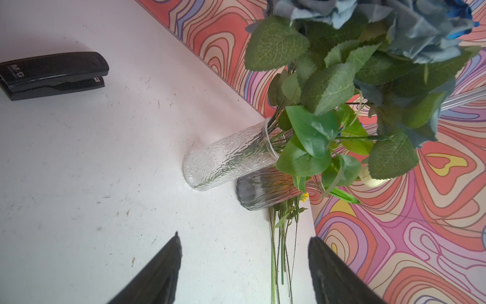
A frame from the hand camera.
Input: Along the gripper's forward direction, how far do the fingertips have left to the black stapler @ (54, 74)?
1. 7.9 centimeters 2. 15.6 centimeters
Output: 2
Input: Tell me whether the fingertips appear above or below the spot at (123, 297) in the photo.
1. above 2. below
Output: 1
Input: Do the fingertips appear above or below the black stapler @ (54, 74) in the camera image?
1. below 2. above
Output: 1
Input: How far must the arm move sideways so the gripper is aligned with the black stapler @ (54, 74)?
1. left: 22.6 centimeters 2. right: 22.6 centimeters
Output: 1
